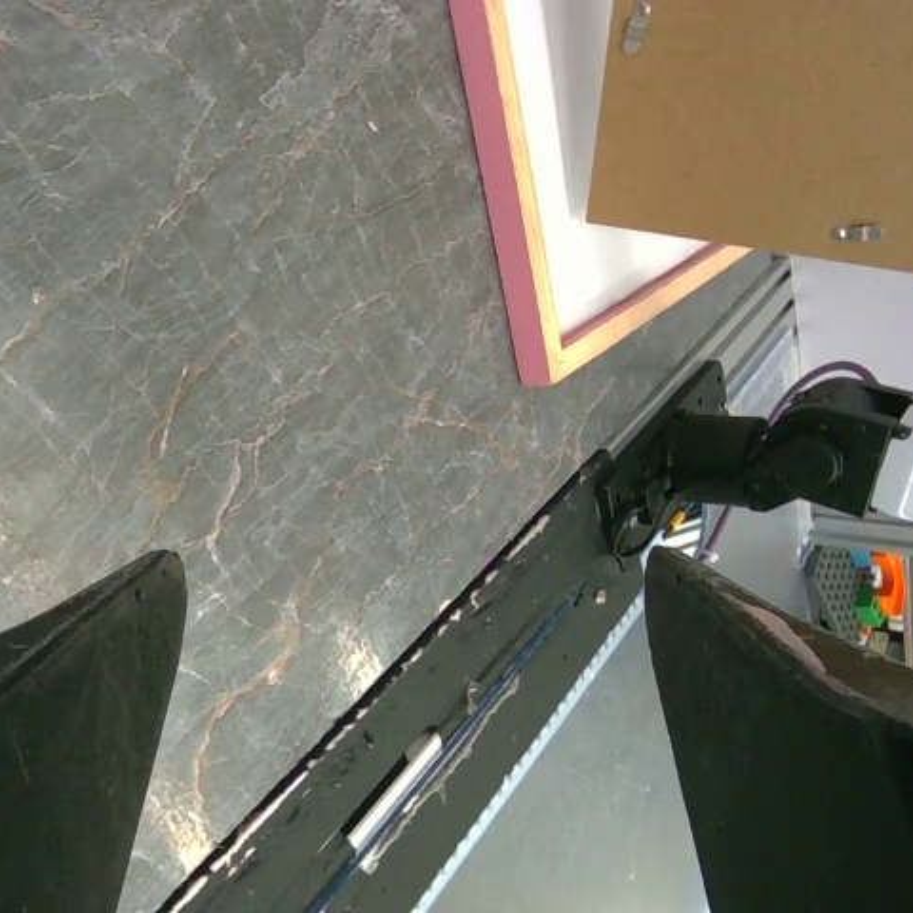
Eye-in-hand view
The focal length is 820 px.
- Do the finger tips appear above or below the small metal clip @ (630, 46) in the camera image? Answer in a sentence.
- The finger tips appear below the small metal clip @ (630, 46) in the camera image.
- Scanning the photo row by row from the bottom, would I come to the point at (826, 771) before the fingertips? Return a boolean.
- True.
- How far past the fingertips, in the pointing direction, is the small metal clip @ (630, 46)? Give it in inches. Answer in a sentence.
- In the pointing direction, the distance still to close between the jaws and the small metal clip @ (630, 46) is 13.0 in.
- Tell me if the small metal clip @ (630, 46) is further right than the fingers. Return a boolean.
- true
